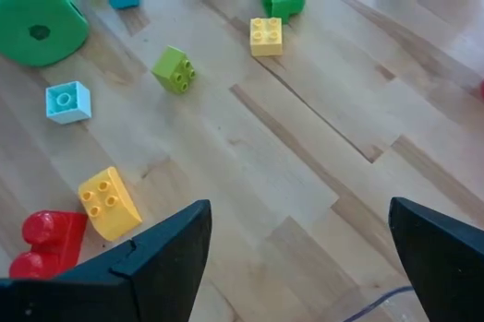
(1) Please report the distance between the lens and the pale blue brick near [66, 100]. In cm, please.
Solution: Maybe 29.6 cm.
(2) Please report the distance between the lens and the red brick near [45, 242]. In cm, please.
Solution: Maybe 24.2 cm.
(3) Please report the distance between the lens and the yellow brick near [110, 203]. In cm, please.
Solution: Maybe 26.1 cm.
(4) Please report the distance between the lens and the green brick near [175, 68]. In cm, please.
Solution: Maybe 28.3 cm.
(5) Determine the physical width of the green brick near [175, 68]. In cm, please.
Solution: About 3.7 cm, judging by the image.
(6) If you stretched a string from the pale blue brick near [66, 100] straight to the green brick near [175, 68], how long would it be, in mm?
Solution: ~116 mm
